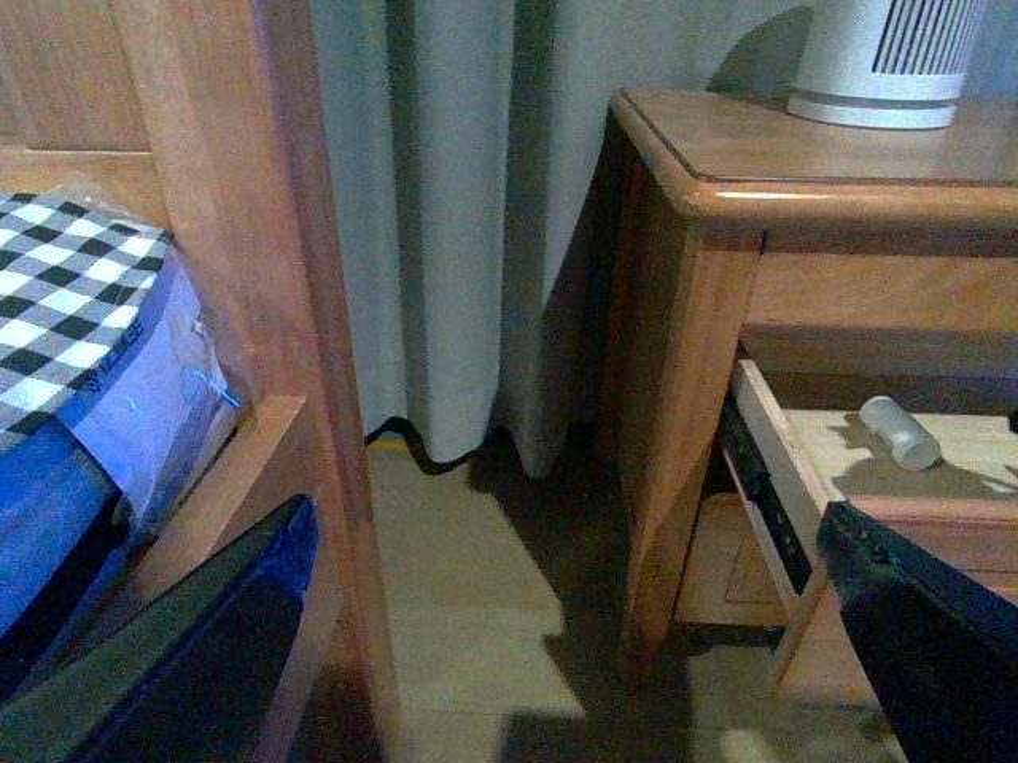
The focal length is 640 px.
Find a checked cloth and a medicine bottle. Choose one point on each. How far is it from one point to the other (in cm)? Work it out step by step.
Checked cloth: at (64, 304), depth ≈ 23.8 cm
Medicine bottle: at (902, 431), depth ≈ 38.9 cm
Offset across the image ≈ 41.6 cm
Depth offset = 38.9 − 23.8 = 15.1 cm
Total distance = √(offset across the image² + depth offset²) = √(41.6² + 15.1²) = 44.3 cm
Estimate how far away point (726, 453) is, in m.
0.43
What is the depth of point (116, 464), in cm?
22.0
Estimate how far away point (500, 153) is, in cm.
71.0
